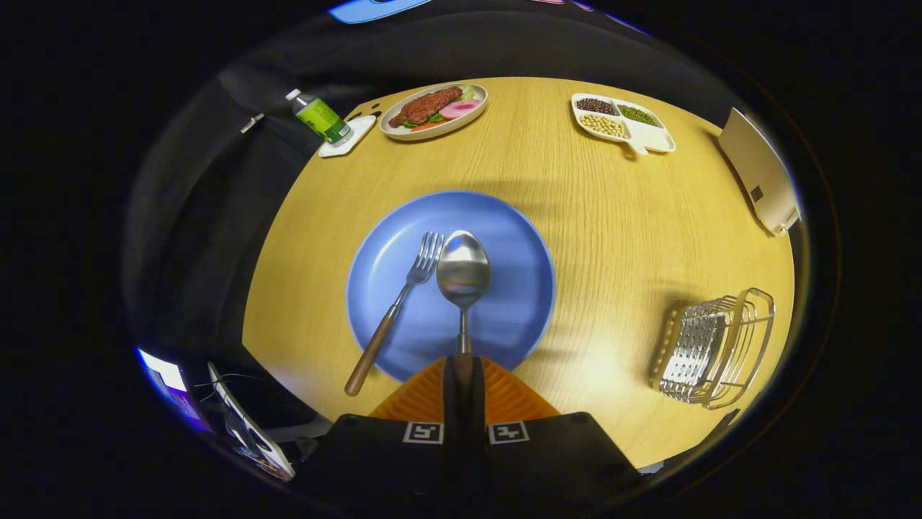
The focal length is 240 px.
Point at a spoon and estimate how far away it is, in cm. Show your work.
Position in the image: (462, 271)
Endpoints: (441, 292), (484, 292)
Size in pixels = 484 - 441 = 43 px
Real size ≈ 3.2 cm
Depth = focal length · real size / size in pixels = 240 · 3.2 / 43 = 17.9 cm
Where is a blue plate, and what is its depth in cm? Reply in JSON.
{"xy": [510, 316], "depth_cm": 19.9}
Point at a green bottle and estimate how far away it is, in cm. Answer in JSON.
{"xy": [331, 128], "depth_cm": 34.5}
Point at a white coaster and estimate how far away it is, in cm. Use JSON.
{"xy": [360, 123], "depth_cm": 40.4}
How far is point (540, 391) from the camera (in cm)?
17.7
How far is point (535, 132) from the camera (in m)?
0.271
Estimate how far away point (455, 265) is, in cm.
17.6
